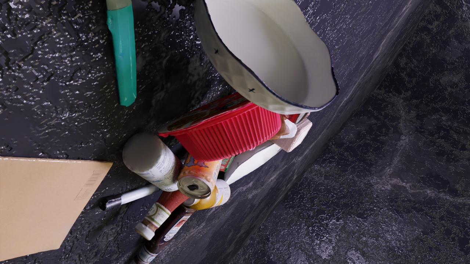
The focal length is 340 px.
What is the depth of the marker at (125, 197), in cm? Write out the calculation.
Opposite edges: (99, 205), (156, 186)
True size across the view ≈ 10.0 cm
Apparent size = sqrt((156 - 99)^2 + (205 - 186)^2) = 60 px
Depth = focal length * true size / apparent size = 340 * 10.0 / 60 = 56.7 cm
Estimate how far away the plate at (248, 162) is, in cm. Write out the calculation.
Opposite edges: (223, 180), (279, 146)
True size across the view ≈ 18.4 cm
Apparent size = sqrt((279 - 223)^2 + (180 - 146)^2) = 66 px
Depth = focal length * true size / apparent size = 340 * 18.4 / 66 = 94.8 cm
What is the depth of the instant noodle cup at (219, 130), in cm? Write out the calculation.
Opposite edges: (158, 133), (280, 120)
True size across the view ≈ 17.6 cm
Apparent size = sqrt((280 - 158)^2 + (133 - 120)^2) = 123 px
Depth = focal length * true size / apparent size = 340 * 17.6 / 123 = 48.7 cm
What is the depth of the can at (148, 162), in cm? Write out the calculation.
Opposite edges: (126, 142), (178, 174)
True size across the view ≈ 9.5 cm
Apparent size = sqrt((178 - 126)^2 + (174 - 142)^2) = 61 px
Depth = focal length * true size / apparent size = 340 * 9.5 / 61 = 53.0 cm
